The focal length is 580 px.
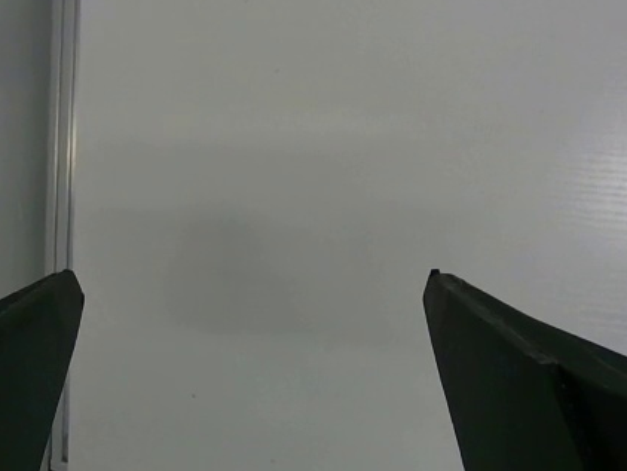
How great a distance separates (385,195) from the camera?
35.5 centimetres

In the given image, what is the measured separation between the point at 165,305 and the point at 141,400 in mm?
75

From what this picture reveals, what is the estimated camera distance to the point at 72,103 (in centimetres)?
43.5

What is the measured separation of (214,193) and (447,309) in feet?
0.926

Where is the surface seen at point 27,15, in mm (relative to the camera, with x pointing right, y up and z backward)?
(-256, 197, -495)

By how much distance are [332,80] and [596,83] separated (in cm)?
14.7

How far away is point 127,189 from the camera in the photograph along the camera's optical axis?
1.357 ft

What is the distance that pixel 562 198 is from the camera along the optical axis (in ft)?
1.066

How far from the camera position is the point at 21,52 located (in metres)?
0.495

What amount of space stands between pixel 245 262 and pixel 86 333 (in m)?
0.147

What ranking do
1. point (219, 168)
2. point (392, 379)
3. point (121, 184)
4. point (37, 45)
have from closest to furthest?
point (392, 379)
point (219, 168)
point (121, 184)
point (37, 45)

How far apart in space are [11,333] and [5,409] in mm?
14

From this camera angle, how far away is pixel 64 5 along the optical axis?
447mm

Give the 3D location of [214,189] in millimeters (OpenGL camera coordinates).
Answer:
(-67, 31, -391)

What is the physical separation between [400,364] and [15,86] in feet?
1.314

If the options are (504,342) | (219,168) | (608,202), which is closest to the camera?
(504,342)

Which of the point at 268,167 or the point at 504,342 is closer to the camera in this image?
the point at 504,342

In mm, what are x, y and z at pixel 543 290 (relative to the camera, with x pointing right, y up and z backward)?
(127, -30, -332)

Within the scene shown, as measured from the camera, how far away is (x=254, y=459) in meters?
0.396

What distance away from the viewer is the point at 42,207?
511 millimetres

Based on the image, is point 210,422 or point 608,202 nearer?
point 608,202

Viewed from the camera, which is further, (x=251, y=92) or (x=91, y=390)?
(x=91, y=390)

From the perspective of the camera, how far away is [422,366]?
35.6 cm
